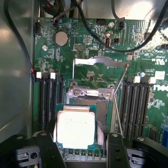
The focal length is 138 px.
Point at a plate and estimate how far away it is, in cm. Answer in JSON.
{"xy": [100, 61], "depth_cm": 15.2}
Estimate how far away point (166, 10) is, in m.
0.167
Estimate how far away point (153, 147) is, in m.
0.088
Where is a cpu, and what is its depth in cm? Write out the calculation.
Position in the image: (76, 126)
Opposite edges: (73, 149), (75, 106)
Span in the image = sqrt((75 - 73)^2 + (149 - 106)^2) = 43 px
Actual span ≈ 4.3 cm
Distance from the camera = focal length * actual span / span in the image = 138 * 4.3 / 43 = 13.8 cm
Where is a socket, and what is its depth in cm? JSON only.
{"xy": [102, 113], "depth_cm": 20.6}
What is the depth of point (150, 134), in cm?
20.6
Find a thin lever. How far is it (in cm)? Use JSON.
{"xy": [118, 115], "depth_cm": 18.7}
